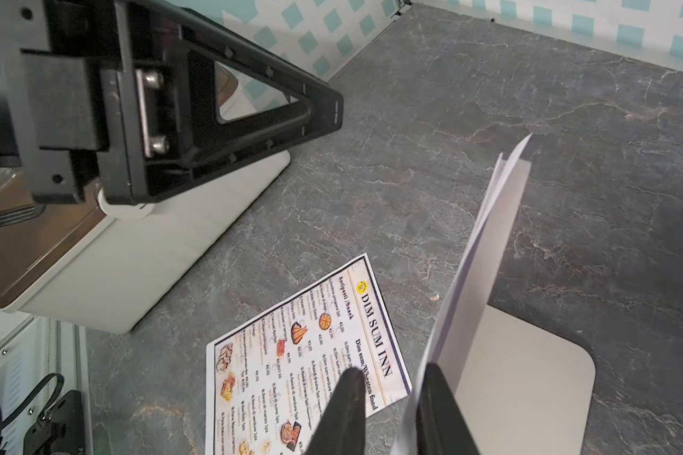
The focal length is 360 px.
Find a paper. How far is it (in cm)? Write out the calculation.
Pixel: (277, 364)
Edge pixels: (206, 423), (389, 322)
Size in the image = √((389 − 206)² + (423 − 322)²) = 209 px
Real size ≈ 20.9 cm
Distance = focal length × real size ÷ size in the image = 360 × 20.9 ÷ 209 = 36.0 cm
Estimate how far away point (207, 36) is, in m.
0.123
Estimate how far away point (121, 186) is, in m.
0.120
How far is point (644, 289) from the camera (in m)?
0.280
